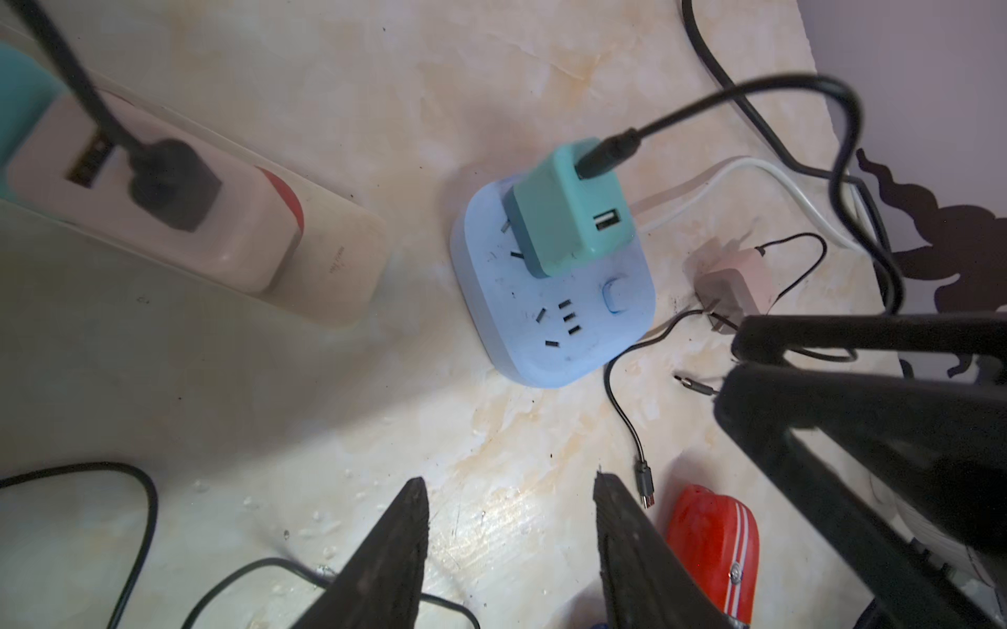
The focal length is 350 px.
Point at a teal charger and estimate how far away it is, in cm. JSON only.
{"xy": [570, 212], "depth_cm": 12.2}
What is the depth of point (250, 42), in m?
0.155
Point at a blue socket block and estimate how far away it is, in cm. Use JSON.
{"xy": [544, 341], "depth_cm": 16.3}
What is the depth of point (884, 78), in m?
0.378
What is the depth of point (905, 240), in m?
0.393
